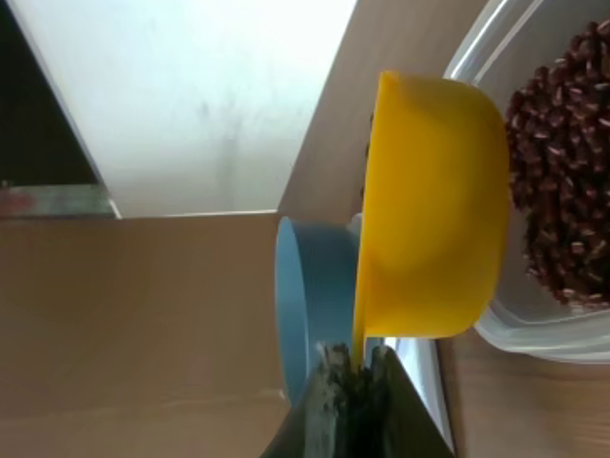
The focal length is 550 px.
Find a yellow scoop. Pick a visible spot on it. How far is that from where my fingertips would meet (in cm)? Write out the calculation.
Where the fingertips would meet: pixel (366, 371), depth ~ 9.5 cm
Yellow scoop: pixel (436, 178), depth ~ 10.2 cm
Forward = object depth - fingertip depth = 10.2 - 9.5 = 0.7 cm
Right of the fingertips ~ 1.3 cm
Down from the fingertips ~ -3.4 cm
Total distance = sqrt(forward**2 + right**2 + down**2) = sqrt(0.7**2 + 1.3**2 + (-3.4)**2) = 3.7 cm
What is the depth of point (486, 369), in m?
0.347
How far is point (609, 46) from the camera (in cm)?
17.8
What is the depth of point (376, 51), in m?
0.564
